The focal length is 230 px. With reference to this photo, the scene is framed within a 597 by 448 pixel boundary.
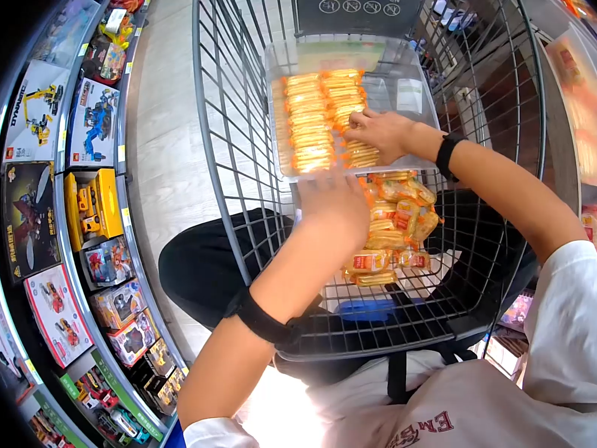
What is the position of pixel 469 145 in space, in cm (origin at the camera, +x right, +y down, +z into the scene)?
(21.7, -10.7, 22.5)

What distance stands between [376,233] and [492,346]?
26.54 inches

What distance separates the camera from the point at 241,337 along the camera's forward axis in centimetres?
17.1

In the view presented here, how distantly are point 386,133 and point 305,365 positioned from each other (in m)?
0.435

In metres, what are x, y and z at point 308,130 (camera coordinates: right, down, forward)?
(0.019, -0.199, 0.464)

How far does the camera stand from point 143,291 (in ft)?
3.134

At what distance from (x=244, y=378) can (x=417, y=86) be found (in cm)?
67.1

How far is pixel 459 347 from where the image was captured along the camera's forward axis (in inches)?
13.30

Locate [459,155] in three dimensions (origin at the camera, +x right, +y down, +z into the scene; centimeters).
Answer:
(20.5, -9.4, 23.6)

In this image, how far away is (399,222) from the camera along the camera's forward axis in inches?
17.03

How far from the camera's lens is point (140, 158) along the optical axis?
1.012 meters

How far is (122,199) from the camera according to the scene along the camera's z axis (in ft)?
2.874

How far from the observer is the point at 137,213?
106.2cm

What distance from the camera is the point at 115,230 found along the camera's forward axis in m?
0.819

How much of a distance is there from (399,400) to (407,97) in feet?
2.206

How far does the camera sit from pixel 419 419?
151 mm
